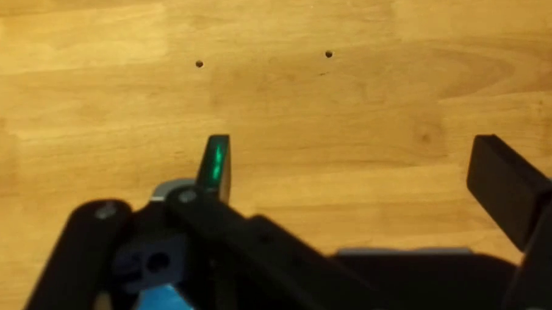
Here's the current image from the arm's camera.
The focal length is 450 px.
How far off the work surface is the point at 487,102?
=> It's 0 mm up.
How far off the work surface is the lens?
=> The camera is at 531 mm.
